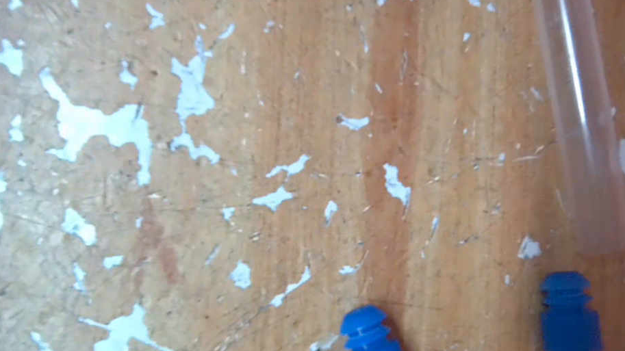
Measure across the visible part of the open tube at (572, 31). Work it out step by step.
Actual size: about 1.9 cm
Edge pixels: (539, 37), (596, 28)
Size in the image = sqrt((596 - 539)^2 + (37 - 28)^2) = 58 px
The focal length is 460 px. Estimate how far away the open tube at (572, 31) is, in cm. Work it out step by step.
Distance = focal length * actual size / size in the image = 460 * 1.9 / 58 = 15.1 cm
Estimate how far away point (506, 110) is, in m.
0.139
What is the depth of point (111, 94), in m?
0.125
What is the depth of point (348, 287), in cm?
13.2
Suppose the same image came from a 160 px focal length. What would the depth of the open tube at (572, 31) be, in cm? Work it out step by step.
Distance = focal length * actual size / size in the image = 160 * 1.9 / 58 = 5.2 cm
